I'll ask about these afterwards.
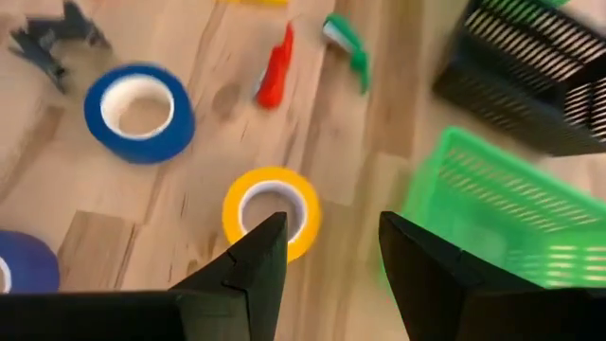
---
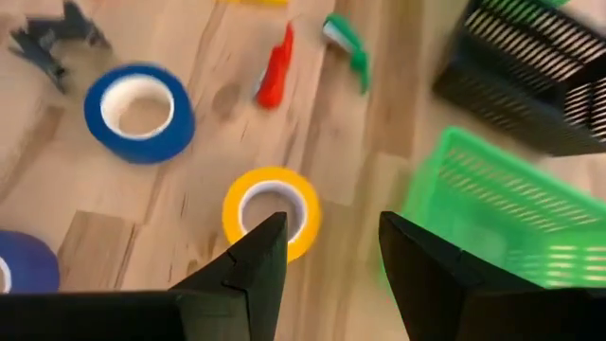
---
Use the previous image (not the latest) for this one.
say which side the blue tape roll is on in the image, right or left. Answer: left
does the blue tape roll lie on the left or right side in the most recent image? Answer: left
